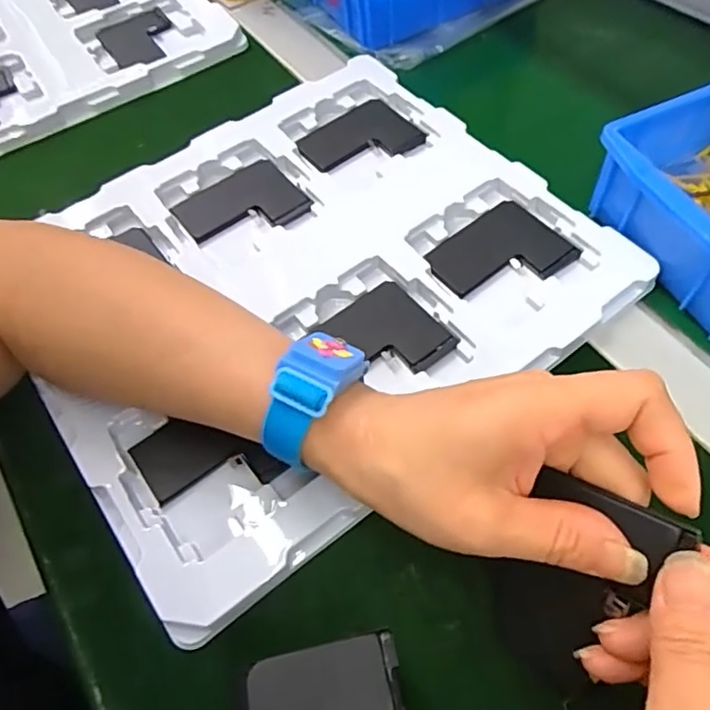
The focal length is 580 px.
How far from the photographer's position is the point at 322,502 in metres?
0.28

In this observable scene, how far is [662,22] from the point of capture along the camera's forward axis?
1.578ft

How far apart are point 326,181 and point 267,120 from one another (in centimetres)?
7.3

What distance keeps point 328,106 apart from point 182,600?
347 millimetres

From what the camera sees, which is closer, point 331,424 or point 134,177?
point 331,424

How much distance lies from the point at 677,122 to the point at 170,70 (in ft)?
1.22

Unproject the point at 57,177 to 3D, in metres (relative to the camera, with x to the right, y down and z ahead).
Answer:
(-0.231, -0.138, 0.453)

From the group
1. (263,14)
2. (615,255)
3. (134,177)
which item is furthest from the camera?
(263,14)

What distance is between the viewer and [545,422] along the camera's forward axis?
0.629ft

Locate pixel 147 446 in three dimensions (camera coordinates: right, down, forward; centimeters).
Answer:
(-10.8, 4.8, 30.2)

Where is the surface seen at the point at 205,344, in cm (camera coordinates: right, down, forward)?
(-6.4, -0.5, 24.8)

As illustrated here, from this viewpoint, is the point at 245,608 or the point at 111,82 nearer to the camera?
the point at 245,608

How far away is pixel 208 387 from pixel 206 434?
6.2 cm

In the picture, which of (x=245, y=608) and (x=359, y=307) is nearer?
(x=245, y=608)

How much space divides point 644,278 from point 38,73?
489mm

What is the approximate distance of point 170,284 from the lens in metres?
0.27

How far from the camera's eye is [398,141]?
0.42 meters

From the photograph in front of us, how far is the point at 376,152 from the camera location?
1.362ft

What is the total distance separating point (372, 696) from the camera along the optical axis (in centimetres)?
22.5

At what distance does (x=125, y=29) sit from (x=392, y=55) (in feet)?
0.77

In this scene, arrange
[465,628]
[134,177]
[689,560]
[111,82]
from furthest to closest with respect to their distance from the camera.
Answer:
1. [111,82]
2. [134,177]
3. [465,628]
4. [689,560]

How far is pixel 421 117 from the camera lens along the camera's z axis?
42.0 cm

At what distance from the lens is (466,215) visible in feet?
1.24
